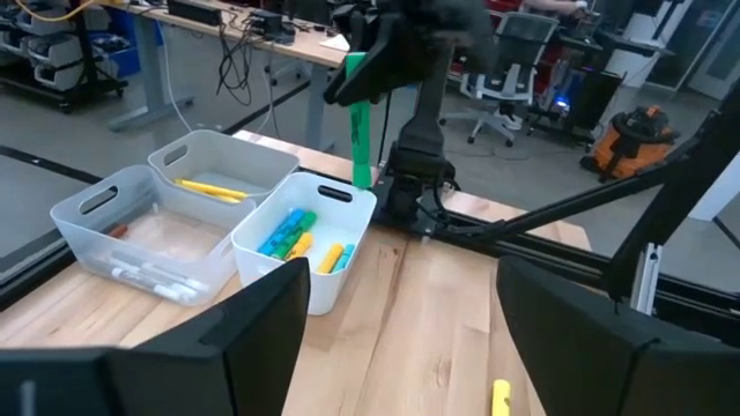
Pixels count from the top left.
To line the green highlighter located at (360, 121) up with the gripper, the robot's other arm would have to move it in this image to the right.
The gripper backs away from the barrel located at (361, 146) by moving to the right.
